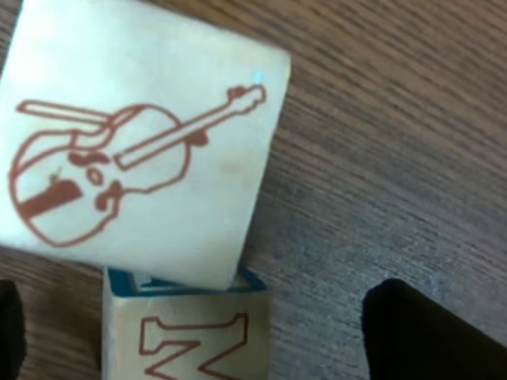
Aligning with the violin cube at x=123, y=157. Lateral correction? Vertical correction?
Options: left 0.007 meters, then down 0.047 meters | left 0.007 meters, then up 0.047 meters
left 0.007 meters, then up 0.047 meters
